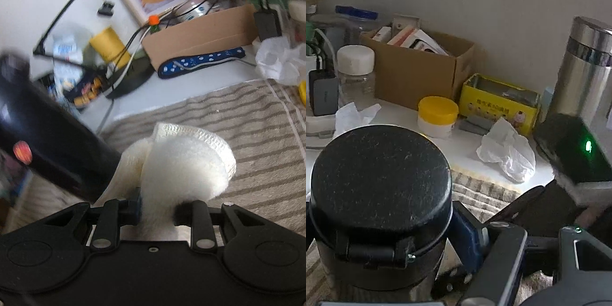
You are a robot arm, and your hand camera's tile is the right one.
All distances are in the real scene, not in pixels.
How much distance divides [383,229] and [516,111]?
48.9 cm

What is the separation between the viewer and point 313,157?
436 millimetres

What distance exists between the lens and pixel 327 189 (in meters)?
0.100

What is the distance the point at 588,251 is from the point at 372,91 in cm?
53.3

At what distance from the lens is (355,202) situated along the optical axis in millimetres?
99

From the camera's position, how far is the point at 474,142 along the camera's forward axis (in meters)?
0.548

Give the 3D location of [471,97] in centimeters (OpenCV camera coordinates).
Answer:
(2.2, -9.5, 57.3)

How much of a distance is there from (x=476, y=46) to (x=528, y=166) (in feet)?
0.875

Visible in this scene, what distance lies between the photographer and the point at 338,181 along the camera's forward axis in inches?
4.04

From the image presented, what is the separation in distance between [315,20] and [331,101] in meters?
0.268

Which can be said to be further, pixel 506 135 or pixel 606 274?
pixel 506 135

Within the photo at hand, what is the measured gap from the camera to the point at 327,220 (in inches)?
3.79

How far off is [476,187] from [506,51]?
30.1cm

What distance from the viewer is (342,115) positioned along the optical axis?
451 mm

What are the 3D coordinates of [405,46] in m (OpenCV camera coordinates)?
(-0.089, -0.183, 0.546)

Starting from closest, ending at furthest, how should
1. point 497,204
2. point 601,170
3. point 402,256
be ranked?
point 402,256, point 601,170, point 497,204

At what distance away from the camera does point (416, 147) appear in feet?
0.388

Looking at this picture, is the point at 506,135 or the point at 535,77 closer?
the point at 506,135

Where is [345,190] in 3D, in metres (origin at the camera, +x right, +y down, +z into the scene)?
(-0.036, 0.012, 0.101)

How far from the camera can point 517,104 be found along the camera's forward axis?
0.556 metres

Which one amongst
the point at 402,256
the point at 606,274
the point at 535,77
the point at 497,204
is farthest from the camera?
the point at 535,77

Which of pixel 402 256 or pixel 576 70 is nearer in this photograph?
pixel 402 256

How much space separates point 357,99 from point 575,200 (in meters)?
0.434
